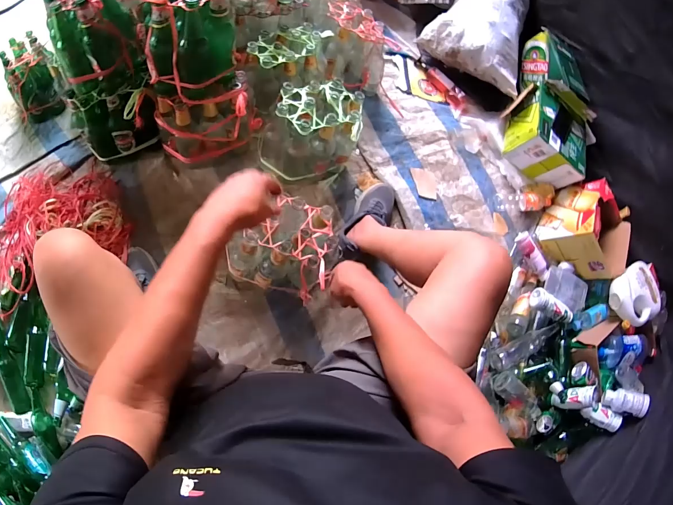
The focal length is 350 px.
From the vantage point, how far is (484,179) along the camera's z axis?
116.2cm

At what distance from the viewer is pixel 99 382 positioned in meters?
0.28

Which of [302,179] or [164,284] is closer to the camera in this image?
[164,284]

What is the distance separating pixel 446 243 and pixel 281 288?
0.42 m

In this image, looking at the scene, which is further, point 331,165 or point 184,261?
point 331,165

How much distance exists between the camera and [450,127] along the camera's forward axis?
1181mm

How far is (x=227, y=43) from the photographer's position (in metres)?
0.61

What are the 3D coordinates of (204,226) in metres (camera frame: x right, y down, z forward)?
(-0.157, -0.032, 0.399)

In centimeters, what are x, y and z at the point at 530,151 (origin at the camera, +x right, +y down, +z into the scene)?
(68.3, -34.0, 104.2)

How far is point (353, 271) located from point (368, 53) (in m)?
0.72

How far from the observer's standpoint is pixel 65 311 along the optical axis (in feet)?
1.02

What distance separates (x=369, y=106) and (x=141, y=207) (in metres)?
0.78

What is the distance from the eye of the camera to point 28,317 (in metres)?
0.65

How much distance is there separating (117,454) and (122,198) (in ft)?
2.70

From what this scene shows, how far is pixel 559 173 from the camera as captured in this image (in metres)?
1.06

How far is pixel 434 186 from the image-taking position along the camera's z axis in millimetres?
1090

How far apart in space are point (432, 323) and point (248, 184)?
33.3 cm

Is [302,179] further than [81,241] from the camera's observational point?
Yes

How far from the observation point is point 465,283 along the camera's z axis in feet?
1.64

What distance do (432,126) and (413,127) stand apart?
76mm

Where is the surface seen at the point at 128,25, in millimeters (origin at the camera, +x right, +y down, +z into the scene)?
(-431, -516, 553)
